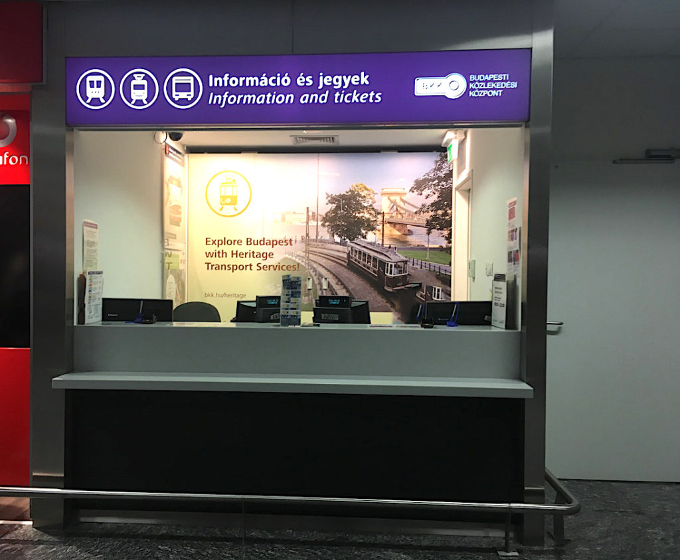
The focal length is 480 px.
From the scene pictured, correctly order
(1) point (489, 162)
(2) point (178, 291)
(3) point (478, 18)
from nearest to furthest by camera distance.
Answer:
(3) point (478, 18)
(1) point (489, 162)
(2) point (178, 291)

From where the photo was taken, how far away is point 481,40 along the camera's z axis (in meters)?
2.88

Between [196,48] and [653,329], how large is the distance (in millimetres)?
3860

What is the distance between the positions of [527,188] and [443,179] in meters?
2.84

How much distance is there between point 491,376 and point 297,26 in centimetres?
247

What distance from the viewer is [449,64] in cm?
289

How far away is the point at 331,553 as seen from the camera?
269 cm

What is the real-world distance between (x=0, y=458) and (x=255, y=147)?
3.99 meters

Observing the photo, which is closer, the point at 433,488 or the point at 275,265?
the point at 433,488

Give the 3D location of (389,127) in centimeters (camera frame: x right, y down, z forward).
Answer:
(31, -95, 298)

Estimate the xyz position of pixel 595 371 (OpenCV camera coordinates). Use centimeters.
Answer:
(200, 72, 374)

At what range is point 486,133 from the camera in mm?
4117

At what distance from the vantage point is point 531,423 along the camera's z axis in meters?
2.83

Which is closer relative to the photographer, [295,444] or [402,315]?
[295,444]

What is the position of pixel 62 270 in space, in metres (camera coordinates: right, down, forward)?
(-1.74, -0.06, 3.01)

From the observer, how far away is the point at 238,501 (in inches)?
107

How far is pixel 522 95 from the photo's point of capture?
286cm

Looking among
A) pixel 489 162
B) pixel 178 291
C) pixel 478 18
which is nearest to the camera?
pixel 478 18

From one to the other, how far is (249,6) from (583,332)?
3339 millimetres

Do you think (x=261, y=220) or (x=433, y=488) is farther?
(x=261, y=220)

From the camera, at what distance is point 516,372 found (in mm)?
2926

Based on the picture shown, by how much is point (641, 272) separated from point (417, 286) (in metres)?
2.40

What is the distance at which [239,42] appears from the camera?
2967mm
